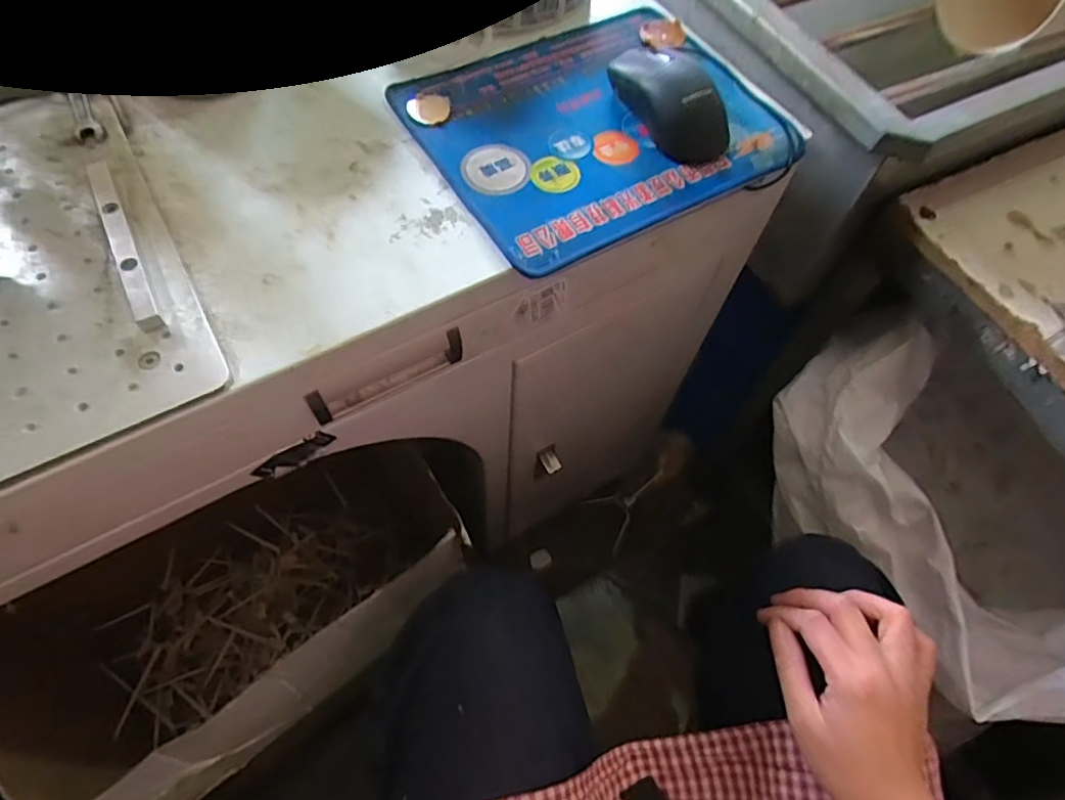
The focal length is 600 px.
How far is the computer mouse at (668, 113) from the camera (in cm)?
44.5
